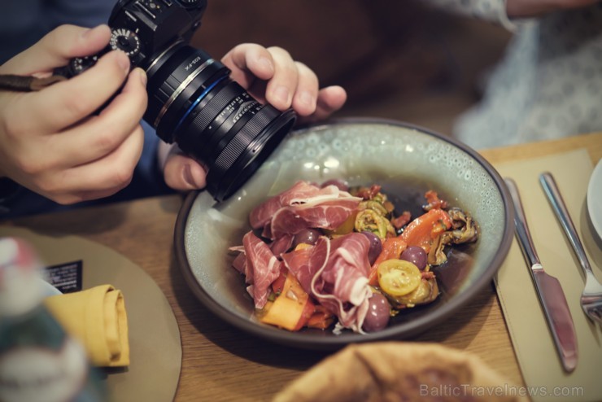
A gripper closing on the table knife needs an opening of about 1.7 cm.
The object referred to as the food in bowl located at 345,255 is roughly 17.8 cm long.
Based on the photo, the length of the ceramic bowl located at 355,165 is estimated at 26.4 cm.
